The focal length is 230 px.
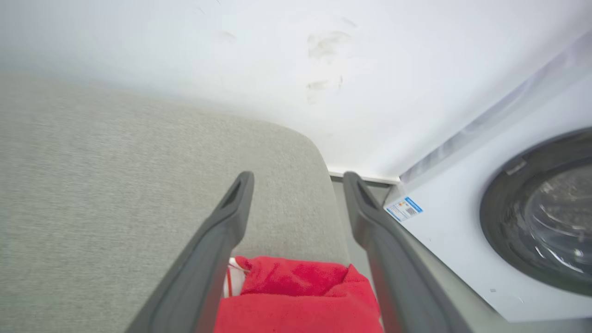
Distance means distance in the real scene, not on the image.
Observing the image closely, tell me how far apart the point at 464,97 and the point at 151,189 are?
0.763 metres

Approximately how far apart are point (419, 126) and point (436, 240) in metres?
0.472

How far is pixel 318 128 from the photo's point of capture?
0.632 metres

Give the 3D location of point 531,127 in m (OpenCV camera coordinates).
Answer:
(0.597, -0.086, 0.538)

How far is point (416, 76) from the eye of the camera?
53.9 centimetres

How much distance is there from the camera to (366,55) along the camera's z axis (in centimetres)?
48.2

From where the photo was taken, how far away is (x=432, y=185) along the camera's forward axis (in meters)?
0.770

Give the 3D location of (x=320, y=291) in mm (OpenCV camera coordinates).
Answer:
(29, 142, 245)

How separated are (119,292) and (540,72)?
943 millimetres

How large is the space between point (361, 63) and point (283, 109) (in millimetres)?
209

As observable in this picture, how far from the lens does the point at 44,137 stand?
24.3cm

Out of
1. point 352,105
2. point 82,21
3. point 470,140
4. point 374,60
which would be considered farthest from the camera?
point 470,140

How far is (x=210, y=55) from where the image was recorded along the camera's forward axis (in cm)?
43.8

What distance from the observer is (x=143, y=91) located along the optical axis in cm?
47.6

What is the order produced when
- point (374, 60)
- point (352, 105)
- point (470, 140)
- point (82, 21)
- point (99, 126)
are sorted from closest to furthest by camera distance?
point (99, 126) < point (82, 21) < point (374, 60) < point (352, 105) < point (470, 140)

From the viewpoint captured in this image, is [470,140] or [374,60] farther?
[470,140]

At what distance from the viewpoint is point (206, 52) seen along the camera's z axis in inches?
17.02

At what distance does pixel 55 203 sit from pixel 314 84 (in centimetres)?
47.4

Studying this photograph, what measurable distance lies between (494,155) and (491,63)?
0.261 m

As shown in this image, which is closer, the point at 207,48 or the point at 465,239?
the point at 207,48

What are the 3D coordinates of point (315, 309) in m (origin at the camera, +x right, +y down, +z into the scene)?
(0.020, 0.139, 0.210)

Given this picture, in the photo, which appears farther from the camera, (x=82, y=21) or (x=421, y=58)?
(x=421, y=58)

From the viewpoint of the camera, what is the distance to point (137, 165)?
0.266 metres
